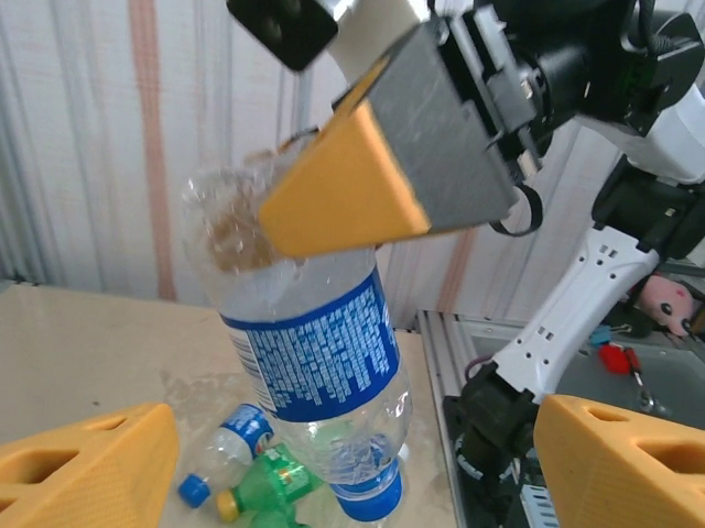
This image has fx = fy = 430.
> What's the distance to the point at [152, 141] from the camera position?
Around 663 millimetres.
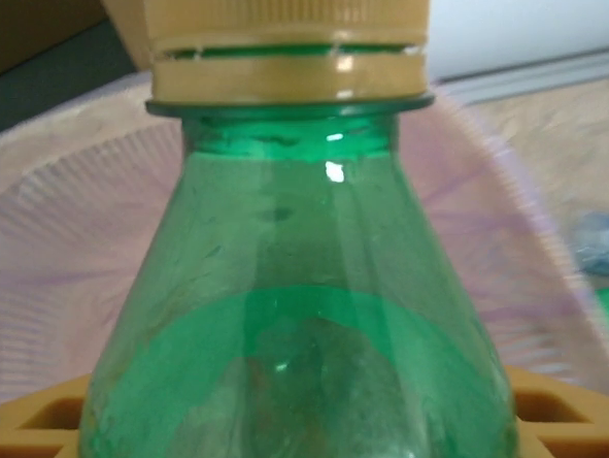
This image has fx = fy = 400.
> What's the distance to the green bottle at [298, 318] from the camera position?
Around 52 millimetres.
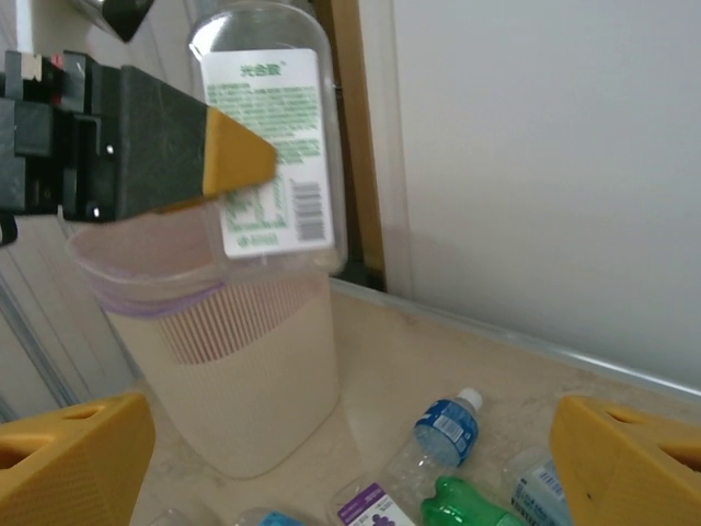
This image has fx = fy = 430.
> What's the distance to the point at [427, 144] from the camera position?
Around 718 millimetres.
